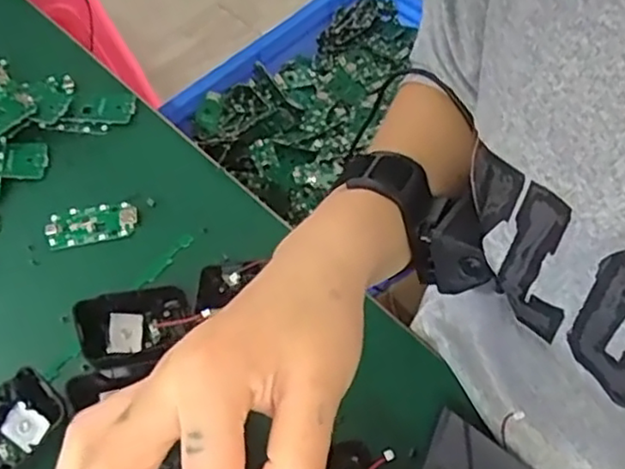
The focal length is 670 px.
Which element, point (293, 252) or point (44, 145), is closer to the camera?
point (293, 252)

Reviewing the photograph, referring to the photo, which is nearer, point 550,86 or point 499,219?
point 550,86

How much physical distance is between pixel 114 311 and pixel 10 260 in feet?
0.359

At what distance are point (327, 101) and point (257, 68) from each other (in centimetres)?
10.8

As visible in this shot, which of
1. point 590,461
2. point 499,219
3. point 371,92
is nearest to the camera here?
point 499,219

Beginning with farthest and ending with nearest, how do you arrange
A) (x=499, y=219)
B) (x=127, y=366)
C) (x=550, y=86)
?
(x=127, y=366), (x=499, y=219), (x=550, y=86)

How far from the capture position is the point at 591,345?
27.7 cm

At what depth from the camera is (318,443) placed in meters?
0.236

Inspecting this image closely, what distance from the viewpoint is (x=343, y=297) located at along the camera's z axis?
0.890ft

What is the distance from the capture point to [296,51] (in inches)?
39.00

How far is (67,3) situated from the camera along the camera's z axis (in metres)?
1.166

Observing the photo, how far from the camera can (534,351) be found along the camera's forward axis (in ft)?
1.168

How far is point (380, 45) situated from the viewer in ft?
3.253

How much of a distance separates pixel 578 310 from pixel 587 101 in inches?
3.41

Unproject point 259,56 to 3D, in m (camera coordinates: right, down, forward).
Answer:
(-0.075, -0.254, 0.953)

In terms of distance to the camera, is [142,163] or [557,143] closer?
[557,143]

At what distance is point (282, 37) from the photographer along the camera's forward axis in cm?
96.8

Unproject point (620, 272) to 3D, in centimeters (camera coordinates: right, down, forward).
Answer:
(11.4, 1.4, 24.5)

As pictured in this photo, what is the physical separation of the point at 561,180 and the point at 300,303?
110mm

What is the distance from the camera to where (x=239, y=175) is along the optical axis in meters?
0.893

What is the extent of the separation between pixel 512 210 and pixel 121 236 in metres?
0.304

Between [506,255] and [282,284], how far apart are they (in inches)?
3.88

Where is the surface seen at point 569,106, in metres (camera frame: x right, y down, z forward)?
(0.094, -0.047, 0.242)
